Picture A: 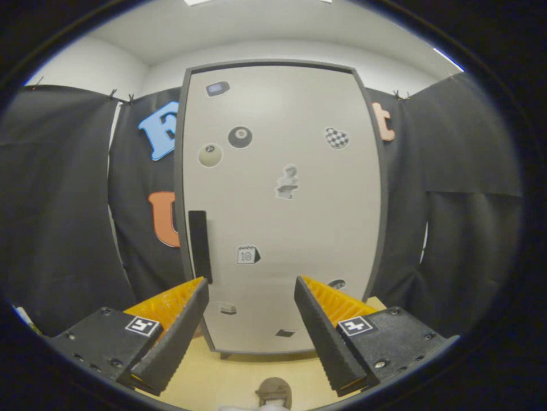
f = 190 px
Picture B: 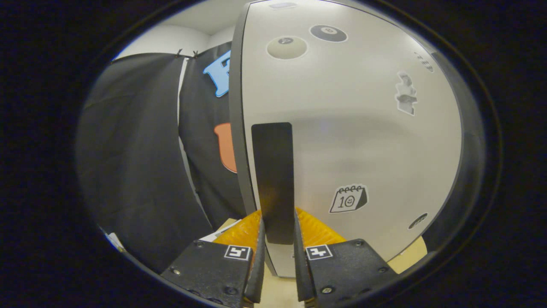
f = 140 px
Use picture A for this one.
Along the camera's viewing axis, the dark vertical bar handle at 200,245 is 29.5 cm out.
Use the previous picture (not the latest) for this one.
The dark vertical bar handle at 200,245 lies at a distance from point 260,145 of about 22.1 cm.
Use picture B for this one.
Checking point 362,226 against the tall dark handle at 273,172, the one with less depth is the tall dark handle at 273,172.
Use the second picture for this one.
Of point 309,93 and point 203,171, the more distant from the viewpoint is point 203,171.
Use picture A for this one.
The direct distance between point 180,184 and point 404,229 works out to 112.1 cm.
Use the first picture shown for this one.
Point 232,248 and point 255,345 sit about 34.4 cm from each other.
